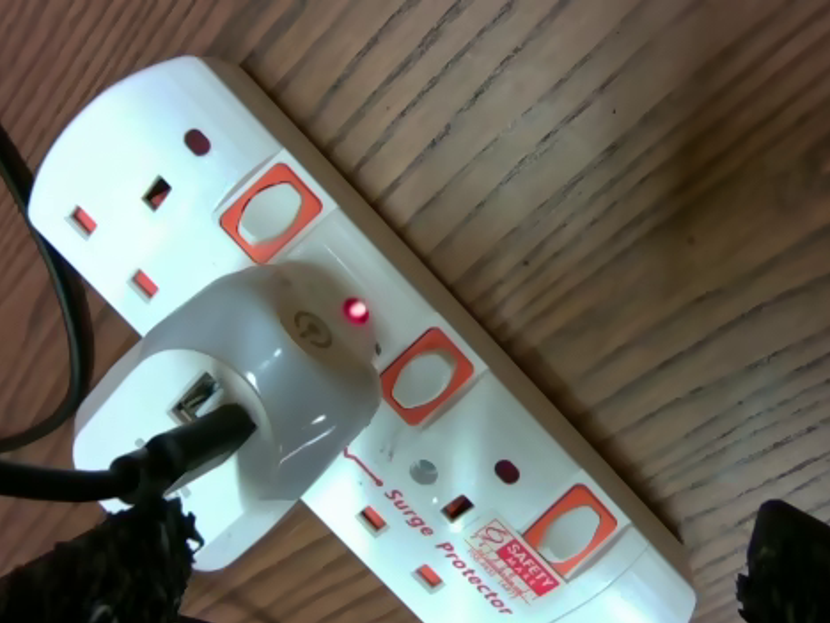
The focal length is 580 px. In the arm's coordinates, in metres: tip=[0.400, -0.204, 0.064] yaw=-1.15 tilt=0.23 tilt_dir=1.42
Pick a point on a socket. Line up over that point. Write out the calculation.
Socket: pixel (442, 304)
Where the gripper would land: (516, 394)
Offset right in the image ≈ -0.021 m
Offset up in the image ≈ 0.020 m
Image right, in the arm's axes = (cos(yaw), sin(yaw)) = (cos(-1.15), sin(-1.15)) = (0.408, -0.913)
Image up, in the arm's axes = (-sin(yaw), cos(yaw)) = (0.913, 0.408)
Move = offset right × image right + offset up × image up = -0.021 × (0.408, -0.913) + 0.020 × (0.913, 0.408) = (0.010, 0.027) m
Target = tip + move = (0.400, -0.204) + (0.010, 0.027) = (0.410, -0.177) m
Length of the move = √(0.010² + 0.027²) = 0.029 m
Already lined up (within 0.02 m)? 0.029 ≥ 0.02, so no
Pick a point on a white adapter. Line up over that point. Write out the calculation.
White adapter: pixel (275, 384)
Where the gripper would land: (516, 394)
Offset right in the image ≈ -0.042 m
Offset up in the image ≈ 0.016 m
Image right, in the arm's axes = (cos(yaw), sin(yaw)) = (cos(-1.15), sin(-1.15)) = (0.408, -0.913)
Image up, in the arm's axes = (-sin(yaw), cos(yaw)) = (0.913, 0.408)
Move = offset right × image right + offset up × image up = -0.042 × (0.408, -0.913) + 0.016 × (0.913, 0.408) = (-0.003, 0.045) m
Target = tip + move = (0.400, -0.204) + (-0.003, 0.045) = (0.397, -0.159) m
Length of the move = √((-0.003)² + 0.045²) = 0.045 m
Already lined up (within 0.02 m)? 0.045 ≥ 0.02, so no
